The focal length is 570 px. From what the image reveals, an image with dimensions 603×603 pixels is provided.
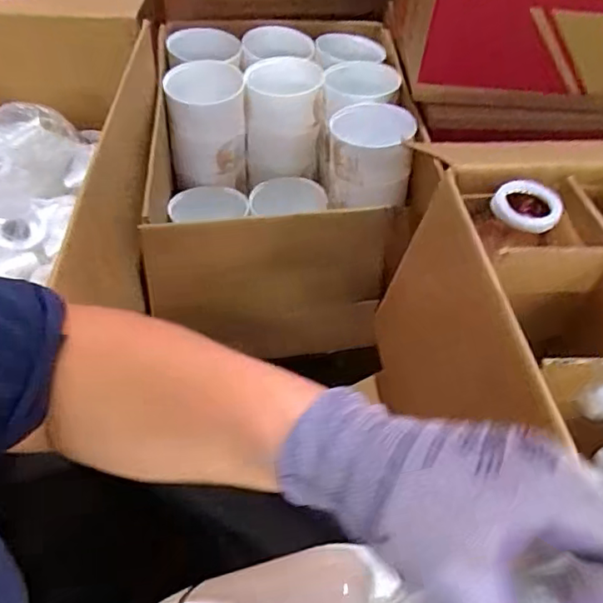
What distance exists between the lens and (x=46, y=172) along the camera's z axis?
0.911m

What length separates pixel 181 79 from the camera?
1.039 m

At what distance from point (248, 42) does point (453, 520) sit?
3.567ft

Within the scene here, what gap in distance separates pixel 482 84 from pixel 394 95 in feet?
0.483

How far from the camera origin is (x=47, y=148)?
0.908 m

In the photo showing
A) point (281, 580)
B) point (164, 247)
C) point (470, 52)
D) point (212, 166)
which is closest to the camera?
point (281, 580)

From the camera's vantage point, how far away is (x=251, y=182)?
110.5 cm

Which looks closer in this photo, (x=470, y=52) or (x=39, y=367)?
(x=39, y=367)

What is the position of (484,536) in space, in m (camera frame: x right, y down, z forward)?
(0.065, 0.083, 0.202)

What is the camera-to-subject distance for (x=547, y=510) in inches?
7.80

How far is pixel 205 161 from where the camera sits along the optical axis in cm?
104.1

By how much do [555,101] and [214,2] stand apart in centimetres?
71.1

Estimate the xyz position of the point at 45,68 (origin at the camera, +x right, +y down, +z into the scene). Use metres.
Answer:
(-0.412, -0.375, 0.920)

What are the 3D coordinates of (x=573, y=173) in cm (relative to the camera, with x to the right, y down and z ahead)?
(26.2, -12.3, 55.1)

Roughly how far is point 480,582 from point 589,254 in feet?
1.211

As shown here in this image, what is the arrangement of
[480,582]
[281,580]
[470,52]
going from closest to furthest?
[480,582] < [281,580] < [470,52]

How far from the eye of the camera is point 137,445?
309 millimetres

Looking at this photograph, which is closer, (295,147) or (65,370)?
(65,370)

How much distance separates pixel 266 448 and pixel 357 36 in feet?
3.567

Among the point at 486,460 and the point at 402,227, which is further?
the point at 402,227

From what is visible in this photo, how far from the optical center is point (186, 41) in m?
1.097

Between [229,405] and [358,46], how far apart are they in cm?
104.5

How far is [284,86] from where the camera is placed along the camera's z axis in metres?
1.045
